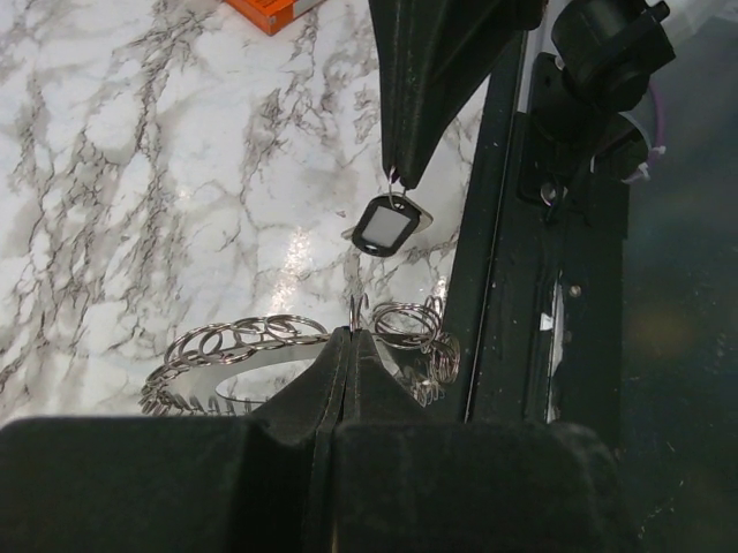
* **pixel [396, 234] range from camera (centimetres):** 19.0
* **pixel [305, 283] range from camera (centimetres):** 37.9
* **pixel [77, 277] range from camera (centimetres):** 35.6
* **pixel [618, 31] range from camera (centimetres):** 34.0
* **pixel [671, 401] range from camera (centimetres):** 38.2
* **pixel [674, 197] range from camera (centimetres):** 46.3
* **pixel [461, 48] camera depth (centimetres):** 16.5
